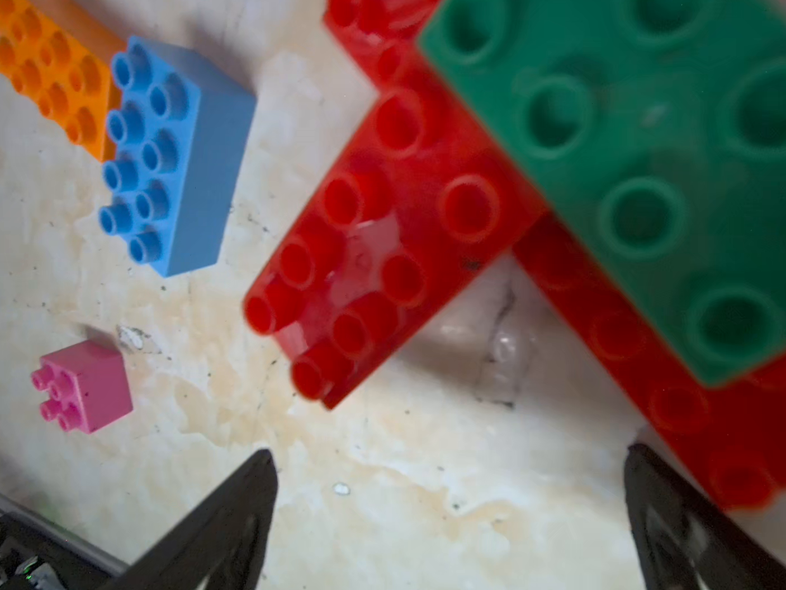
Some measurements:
Q: After spinning the image half a turn, is the pink square at (80, 374) on the right-hand side?
A: yes
Q: To guide a person at the camera from the blue brick at (176, 127) to the orange lego brick at (54, 48), do I say go left or right?
A: left
Q: From the camera's view, which way should the blue brick at (176, 127) be slid if it is meant to get closer to the orange lego brick at (54, 48) sideways: right or left?
A: left
Q: Would the camera flash's light be weaker by the time it reached the pink square at (80, 374) than at the blue brick at (176, 127)?
A: yes
Q: Would the pink square at (80, 374) get closer to the centre if the camera's view shifted left?
A: yes
Q: If you pan a magnifier upward starting at the photo's bottom edge, which of the orange lego brick at (54, 48) or the pink square at (80, 374) does it pass over first?
A: the pink square
